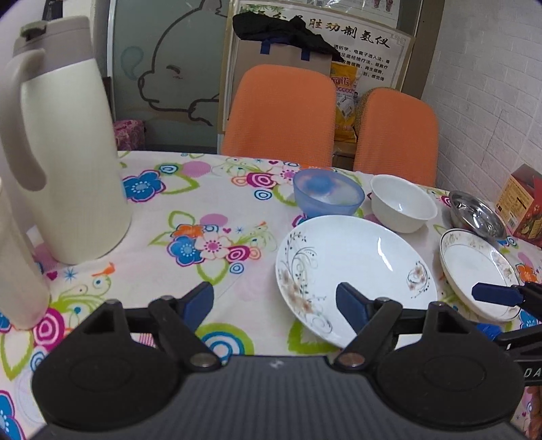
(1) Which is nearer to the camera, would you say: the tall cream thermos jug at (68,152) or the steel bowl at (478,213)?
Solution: the tall cream thermos jug
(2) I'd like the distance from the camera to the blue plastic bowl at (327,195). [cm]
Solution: 39.7 cm
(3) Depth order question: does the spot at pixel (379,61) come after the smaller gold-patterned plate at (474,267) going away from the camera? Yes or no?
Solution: yes
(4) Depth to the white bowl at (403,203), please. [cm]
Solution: 39.6 cm
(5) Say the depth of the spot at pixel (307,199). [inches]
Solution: 12.5 in
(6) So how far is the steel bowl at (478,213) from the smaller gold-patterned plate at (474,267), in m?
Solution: 0.151 m
